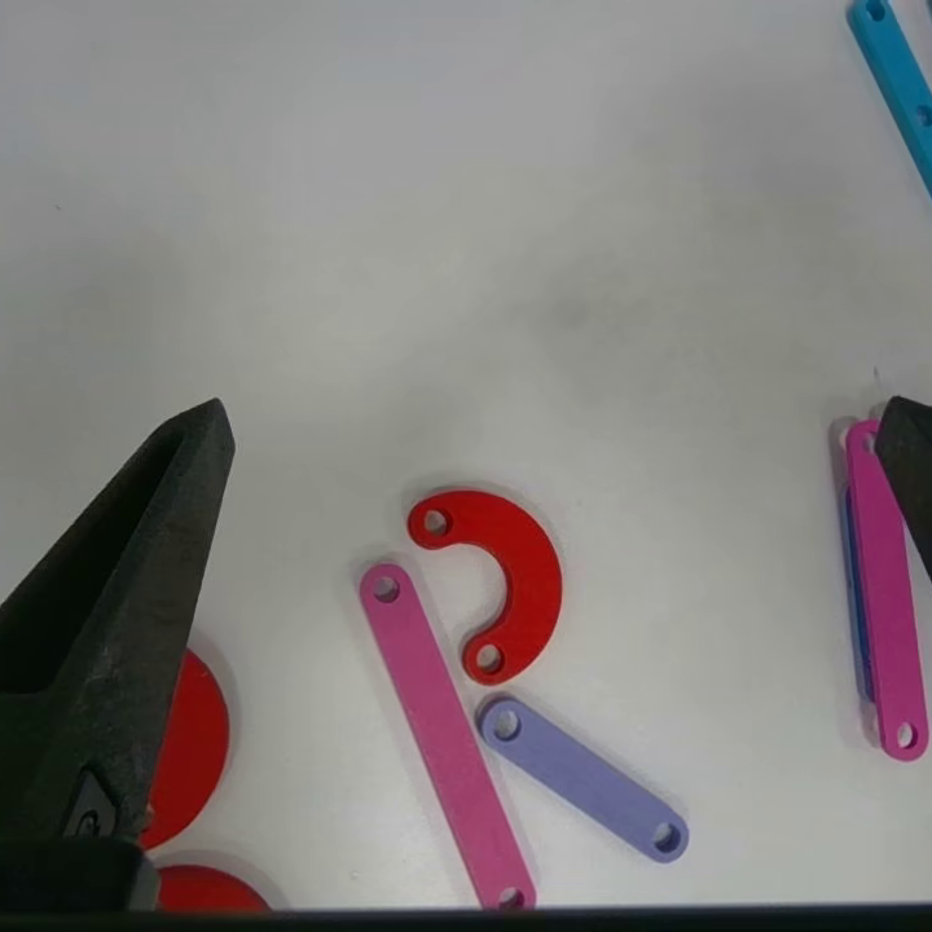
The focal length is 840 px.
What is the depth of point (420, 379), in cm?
30.2
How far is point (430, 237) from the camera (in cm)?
31.0
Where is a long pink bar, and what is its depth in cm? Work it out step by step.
Location: (874, 513)
Edge pixels: (864, 420), (906, 760)
Span in pixels = sqrt((906 - 864)^2 + (760 - 420)^2) = 343 px
Physical span ≈ 13.1 cm
Depth = focal length * physical span / span in pixels = 840 * 13.1 / 343 = 32.1 cm
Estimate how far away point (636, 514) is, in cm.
31.3
